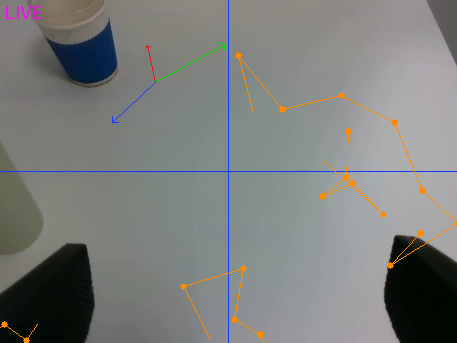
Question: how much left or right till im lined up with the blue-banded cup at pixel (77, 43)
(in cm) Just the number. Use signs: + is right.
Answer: -15.1

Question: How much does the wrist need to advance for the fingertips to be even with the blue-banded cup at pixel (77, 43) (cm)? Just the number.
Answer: 34.6

